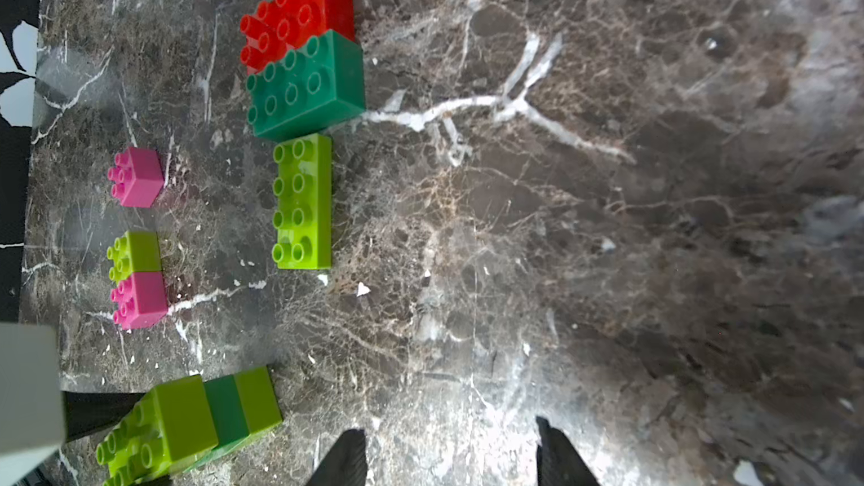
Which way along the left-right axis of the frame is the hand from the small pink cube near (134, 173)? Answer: Right
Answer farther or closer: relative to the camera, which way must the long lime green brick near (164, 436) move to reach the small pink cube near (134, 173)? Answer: Farther
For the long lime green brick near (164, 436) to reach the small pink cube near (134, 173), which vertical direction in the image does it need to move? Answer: Up
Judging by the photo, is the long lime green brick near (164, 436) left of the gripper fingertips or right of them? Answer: Left
